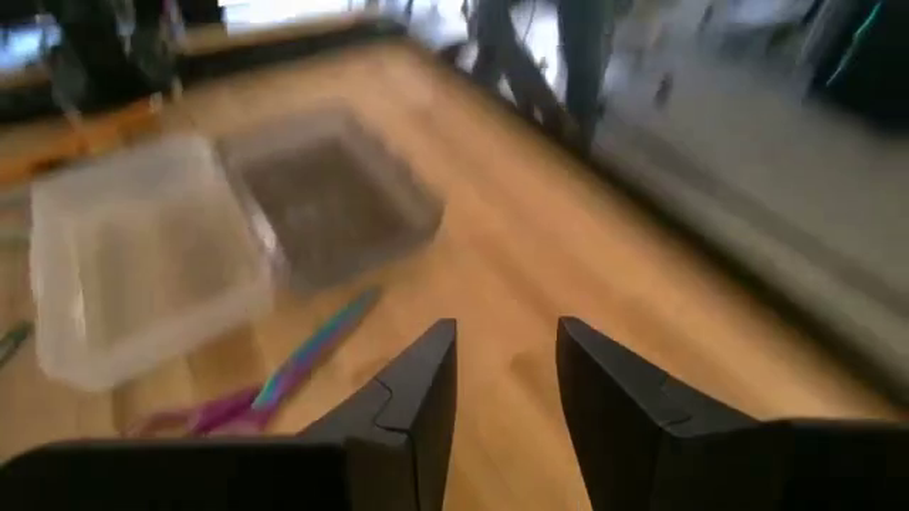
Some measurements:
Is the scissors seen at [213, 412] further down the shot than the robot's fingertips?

Yes

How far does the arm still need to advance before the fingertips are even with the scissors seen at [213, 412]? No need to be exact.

About 12 cm

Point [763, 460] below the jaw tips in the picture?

Yes

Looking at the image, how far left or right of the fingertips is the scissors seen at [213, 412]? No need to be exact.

16 cm to the left

